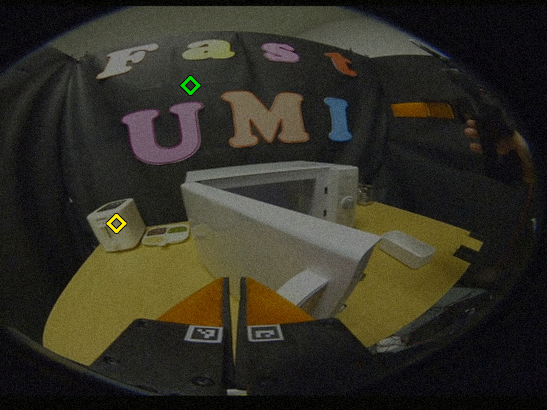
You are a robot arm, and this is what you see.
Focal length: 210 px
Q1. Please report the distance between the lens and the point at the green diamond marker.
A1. 580mm

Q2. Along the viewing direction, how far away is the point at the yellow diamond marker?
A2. 430mm

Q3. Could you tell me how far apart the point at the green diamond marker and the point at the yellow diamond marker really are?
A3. 602mm

